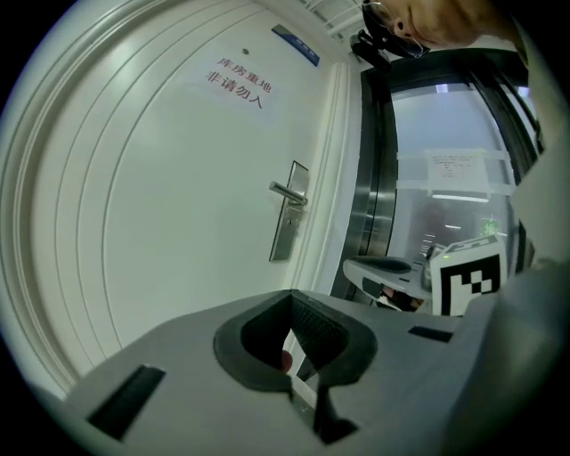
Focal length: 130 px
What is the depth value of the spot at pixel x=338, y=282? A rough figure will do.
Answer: 60 centimetres or so.
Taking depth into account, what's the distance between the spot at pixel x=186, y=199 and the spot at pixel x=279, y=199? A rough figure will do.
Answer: That's roughly 25 centimetres.
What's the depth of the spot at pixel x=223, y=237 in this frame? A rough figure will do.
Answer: The depth is 31 centimetres.
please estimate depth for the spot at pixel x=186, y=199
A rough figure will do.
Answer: Somewhere near 25 centimetres.
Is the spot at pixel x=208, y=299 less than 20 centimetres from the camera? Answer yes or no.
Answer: no
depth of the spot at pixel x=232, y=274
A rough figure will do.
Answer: It's roughly 33 centimetres from the lens.
